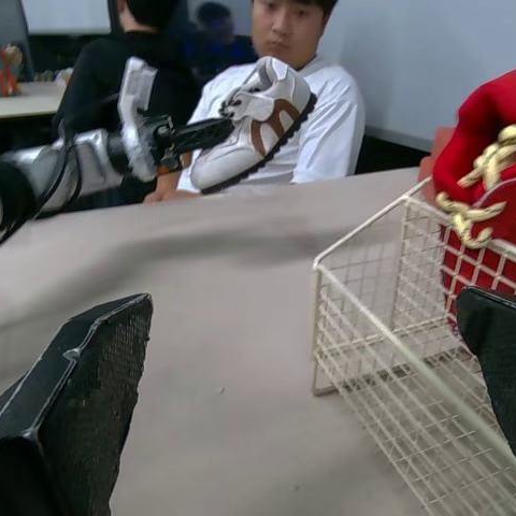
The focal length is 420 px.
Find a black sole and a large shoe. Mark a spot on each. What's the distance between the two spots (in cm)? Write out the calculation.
Black sole: pixel (301, 118), depth ≈ 44.6 cm
Large shoe: pixel (268, 108), depth ≈ 43.5 cm
Offset across the image ≈ 3.6 cm
Depth offset = 44.6 − 43.5 = 1.1 cm
Total distance = √(offset across the image² + depth offset²) = √(3.6² + 1.1²) = 3.8 cm
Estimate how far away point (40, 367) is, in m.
0.07
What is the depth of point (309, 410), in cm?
29.1
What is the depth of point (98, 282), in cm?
44.1
